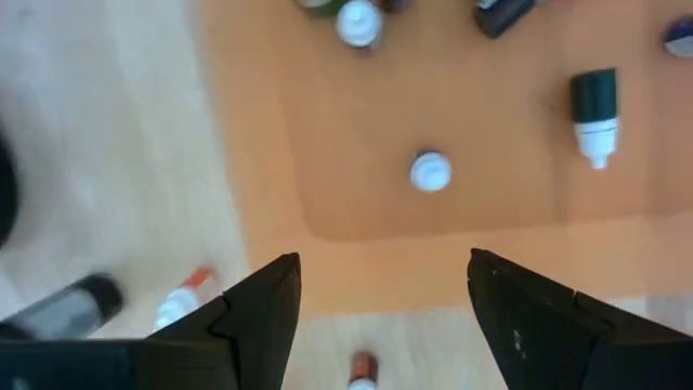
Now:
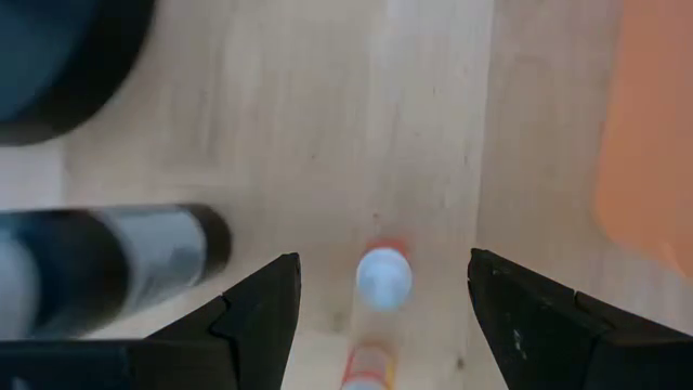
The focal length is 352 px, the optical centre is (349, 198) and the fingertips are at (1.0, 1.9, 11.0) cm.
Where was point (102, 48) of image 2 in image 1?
out of view
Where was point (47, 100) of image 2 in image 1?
out of view
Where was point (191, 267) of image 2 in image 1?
[88, 321]
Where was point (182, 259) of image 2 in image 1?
[79, 320]
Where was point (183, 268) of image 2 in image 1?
[82, 324]
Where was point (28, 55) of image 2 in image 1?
out of view
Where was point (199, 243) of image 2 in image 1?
[91, 305]
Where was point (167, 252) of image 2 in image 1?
[65, 321]
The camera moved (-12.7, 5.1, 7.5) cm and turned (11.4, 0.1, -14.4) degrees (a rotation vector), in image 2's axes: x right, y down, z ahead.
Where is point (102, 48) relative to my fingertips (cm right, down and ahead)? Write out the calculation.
In image 1: out of view, so can't triangulate
Depth: about 14.8 cm
Right of the camera: about -10.6 cm
Down from the camera: about -6.4 cm
Offset = (right, down, depth) - fingertips = (-10.6, -6.4, 14.8) - (1.0, 1.9, 11.0) = (-11.6, -8.3, 3.8) cm
Would the fingertips close on that exact spot? no
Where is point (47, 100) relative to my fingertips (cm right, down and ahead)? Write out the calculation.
In image 1: out of view, so can't triangulate
Depth: about 14.4 cm
Right of the camera: about -12.6 cm
Down from the camera: about -4.1 cm
Offset = (right, down, depth) - fingertips = (-12.6, -4.1, 14.4) - (1.0, 1.9, 11.0) = (-13.6, -6.0, 3.4) cm
Would the fingertips close on that exact spot? no
